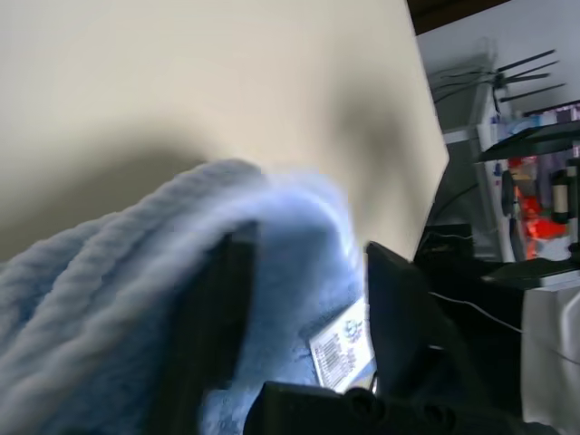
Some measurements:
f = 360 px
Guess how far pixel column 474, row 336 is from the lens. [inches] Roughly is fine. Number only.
29
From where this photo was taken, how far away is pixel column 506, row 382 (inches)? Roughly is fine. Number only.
26
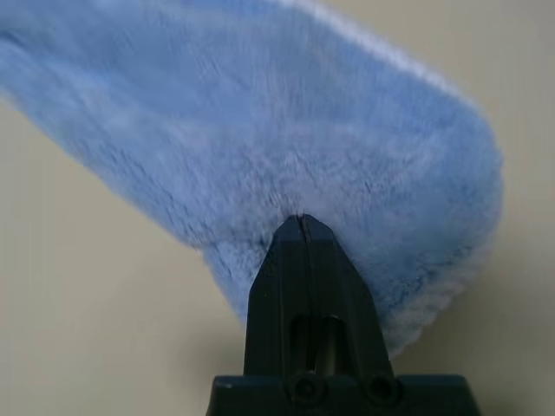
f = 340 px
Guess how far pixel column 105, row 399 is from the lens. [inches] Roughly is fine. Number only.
5
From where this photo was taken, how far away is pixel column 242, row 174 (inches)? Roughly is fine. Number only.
5
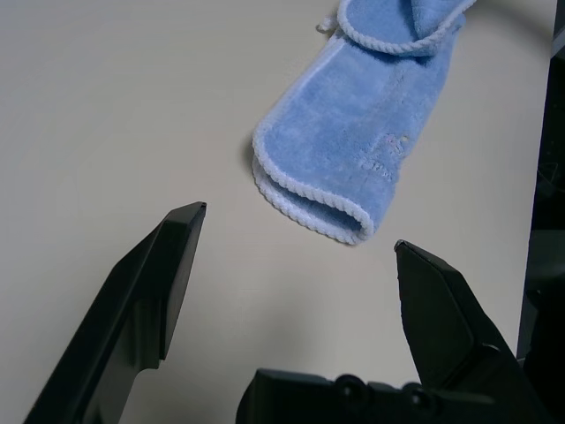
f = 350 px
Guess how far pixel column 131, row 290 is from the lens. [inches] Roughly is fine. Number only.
3
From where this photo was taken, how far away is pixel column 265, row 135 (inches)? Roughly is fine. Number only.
9
